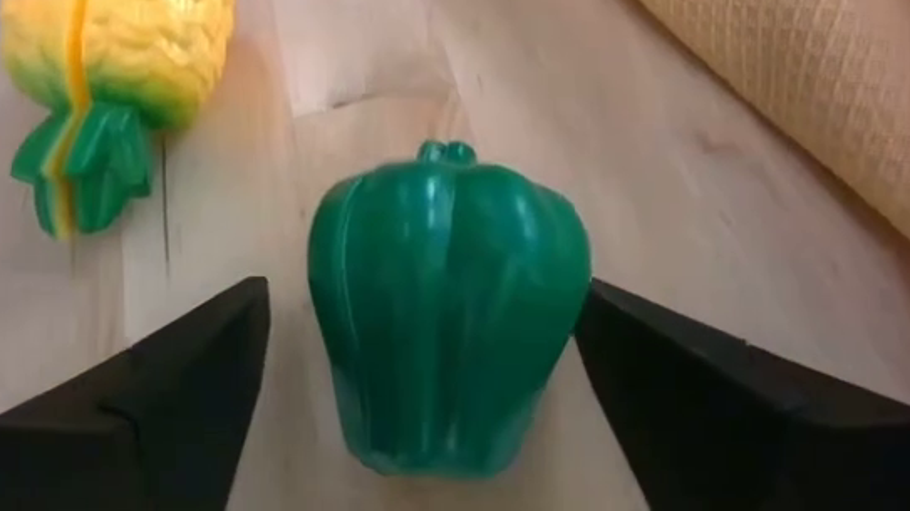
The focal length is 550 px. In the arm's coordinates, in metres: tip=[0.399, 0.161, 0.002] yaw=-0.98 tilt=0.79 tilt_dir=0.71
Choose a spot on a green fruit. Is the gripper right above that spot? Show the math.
Green fruit: at (451, 262)
Where the gripper would land: (436, 300)
Offset right in the picture: about 0.003 m
Offset up in the picture: about -0.002 m
Picture right, in the arm's axes = (cos(yaw), sin(yaw)) = (cos(-0.98), sin(-0.98)) = (0.557, -0.830)
Picture up, in the arm's axes = (-sin(yaw), cos(yaw)) = (0.830, 0.557)
Move = offset right * picture right + offset up * picture up = 0.003 * (0.557, -0.830) + (-0.002) * (0.830, 0.557) = (0.000, -0.004) m
Goal = tip + move = (0.399, 0.161) + (0.000, -0.004) = (0.399, 0.157) m
Length of the move = sqrt(0.000^2 + (-0.004)^2) = 0.004 m
Lined up (within 0.02 m)? 0.004 < 0.02, so yes
